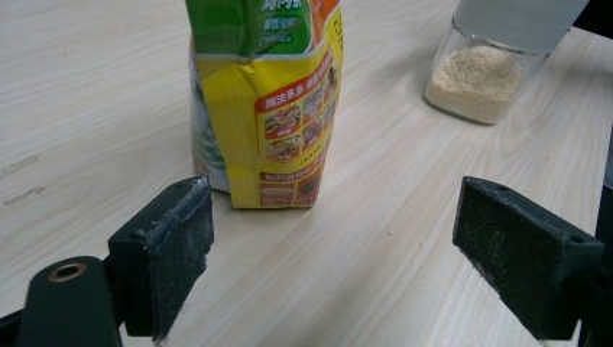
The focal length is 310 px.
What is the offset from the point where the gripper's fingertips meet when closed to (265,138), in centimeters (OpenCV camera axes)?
(-2.6, -2.1, 0.8)

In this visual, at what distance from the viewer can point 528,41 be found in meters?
0.210

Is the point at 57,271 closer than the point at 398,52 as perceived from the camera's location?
Yes

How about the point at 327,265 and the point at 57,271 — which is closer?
the point at 57,271

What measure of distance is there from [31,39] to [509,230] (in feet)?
1.231

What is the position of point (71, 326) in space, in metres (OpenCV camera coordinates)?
(-0.036, 0.023, 0.048)

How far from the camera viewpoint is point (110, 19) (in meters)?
0.315

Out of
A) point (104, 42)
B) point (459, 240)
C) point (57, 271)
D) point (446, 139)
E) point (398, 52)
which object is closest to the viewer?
point (57, 271)

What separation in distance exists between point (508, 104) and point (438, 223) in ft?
0.432

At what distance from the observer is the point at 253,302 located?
148 millimetres

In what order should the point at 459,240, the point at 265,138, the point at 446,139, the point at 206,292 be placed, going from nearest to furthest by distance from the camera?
1. the point at 459,240
2. the point at 265,138
3. the point at 206,292
4. the point at 446,139

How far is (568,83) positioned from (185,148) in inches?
15.83

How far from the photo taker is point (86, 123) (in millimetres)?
213

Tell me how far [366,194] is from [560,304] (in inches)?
5.39

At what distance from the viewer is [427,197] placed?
205 mm

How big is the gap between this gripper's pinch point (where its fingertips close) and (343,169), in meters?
0.101

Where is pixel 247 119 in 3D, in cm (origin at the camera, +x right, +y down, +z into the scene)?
(-2.1, -2.0, 11.3)

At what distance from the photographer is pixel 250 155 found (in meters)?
0.132

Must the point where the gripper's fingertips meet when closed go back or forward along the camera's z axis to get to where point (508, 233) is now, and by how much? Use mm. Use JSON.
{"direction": "back", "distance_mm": 37}

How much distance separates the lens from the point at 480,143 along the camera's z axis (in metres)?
0.250

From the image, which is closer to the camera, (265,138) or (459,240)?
(459,240)

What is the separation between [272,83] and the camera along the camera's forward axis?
0.103m

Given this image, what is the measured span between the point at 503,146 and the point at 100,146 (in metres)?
0.296

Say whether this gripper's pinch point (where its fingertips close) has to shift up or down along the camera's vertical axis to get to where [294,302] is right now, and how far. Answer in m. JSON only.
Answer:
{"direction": "down", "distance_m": 0.055}

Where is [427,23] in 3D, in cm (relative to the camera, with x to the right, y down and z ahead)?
(15.8, -19.7, 41.0)

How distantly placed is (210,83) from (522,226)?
95 millimetres

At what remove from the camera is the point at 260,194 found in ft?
0.527
